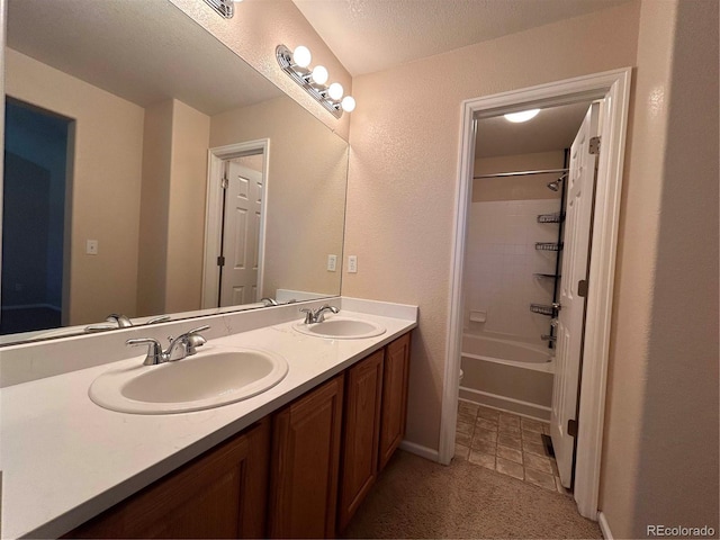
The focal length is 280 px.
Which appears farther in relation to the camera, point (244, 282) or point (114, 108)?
point (244, 282)

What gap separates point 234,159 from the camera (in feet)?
4.09

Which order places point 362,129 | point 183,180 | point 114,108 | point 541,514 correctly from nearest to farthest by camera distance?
1. point 114,108
2. point 183,180
3. point 541,514
4. point 362,129

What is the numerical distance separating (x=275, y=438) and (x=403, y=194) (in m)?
1.40

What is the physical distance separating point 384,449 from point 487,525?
20.3 inches

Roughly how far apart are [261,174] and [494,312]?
264cm

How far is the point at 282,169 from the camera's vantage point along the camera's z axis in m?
1.55

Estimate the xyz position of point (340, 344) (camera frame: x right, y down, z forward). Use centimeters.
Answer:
(-8, 30, 115)

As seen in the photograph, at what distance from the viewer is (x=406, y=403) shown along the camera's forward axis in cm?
168

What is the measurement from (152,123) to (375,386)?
1.28 m

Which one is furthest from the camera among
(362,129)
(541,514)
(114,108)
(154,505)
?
(362,129)

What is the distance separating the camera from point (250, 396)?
67cm

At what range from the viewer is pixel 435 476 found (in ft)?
4.93

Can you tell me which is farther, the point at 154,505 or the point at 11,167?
the point at 11,167

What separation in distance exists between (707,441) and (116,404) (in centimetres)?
165

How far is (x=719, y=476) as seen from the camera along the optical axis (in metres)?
0.89

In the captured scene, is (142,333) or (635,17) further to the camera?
(635,17)

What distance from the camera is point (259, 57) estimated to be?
127 centimetres

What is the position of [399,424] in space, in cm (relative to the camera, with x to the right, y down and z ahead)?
(22, 86, 158)

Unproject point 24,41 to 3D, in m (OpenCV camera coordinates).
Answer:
(-0.81, -0.55, 0.69)

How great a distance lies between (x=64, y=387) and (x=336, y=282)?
1367 mm

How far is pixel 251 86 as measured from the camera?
49.6 inches

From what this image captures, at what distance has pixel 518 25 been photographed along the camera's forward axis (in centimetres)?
139
